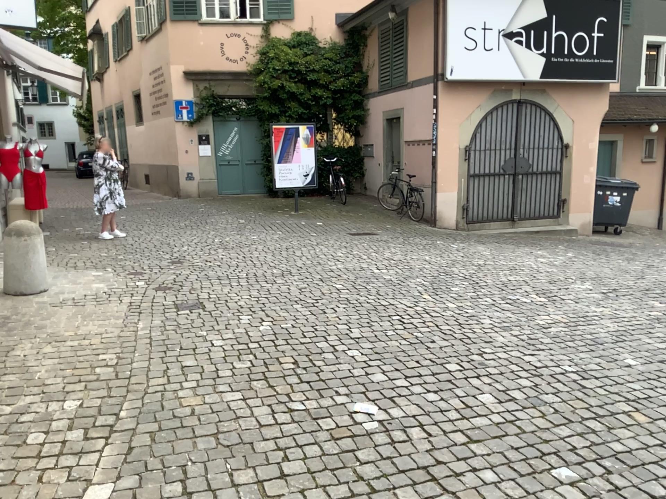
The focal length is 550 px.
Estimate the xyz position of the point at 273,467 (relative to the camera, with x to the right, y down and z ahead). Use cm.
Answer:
(-25, 100, 253)

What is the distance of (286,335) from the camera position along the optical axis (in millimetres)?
4312

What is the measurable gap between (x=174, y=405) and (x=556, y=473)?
6.59 ft

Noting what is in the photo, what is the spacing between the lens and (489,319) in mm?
4863

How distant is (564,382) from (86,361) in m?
3.16

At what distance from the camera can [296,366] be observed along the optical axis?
3701mm

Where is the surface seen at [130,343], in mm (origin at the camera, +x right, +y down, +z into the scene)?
(-1435, 679, 4008)

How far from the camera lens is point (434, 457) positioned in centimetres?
268

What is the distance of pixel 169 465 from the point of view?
8.32 ft

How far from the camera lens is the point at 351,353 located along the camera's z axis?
3.97 meters

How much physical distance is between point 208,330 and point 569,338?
2.92 metres

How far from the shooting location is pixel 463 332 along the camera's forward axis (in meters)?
4.51

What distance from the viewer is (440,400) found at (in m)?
3.28

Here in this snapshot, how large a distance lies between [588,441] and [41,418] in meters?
2.87

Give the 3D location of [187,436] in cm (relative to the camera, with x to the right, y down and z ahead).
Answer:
(-71, 94, 278)

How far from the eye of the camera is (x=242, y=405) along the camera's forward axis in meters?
3.12

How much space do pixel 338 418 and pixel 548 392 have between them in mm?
1396
